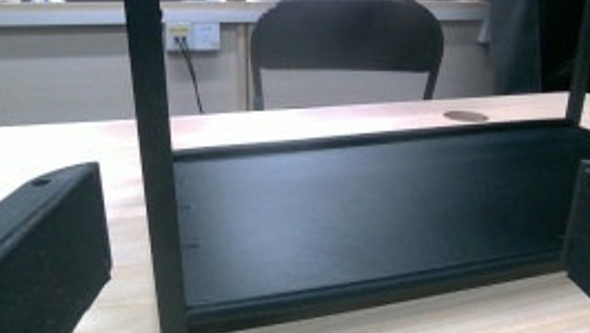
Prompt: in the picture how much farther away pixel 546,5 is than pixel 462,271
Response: In this image, pixel 546,5 is behind pixel 462,271 by roughly 128.7 centimetres.

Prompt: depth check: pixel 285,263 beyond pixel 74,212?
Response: Yes.

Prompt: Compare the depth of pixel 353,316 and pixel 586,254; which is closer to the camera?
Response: Checking pixel 353,316 against pixel 586,254, the one with less depth is pixel 586,254.

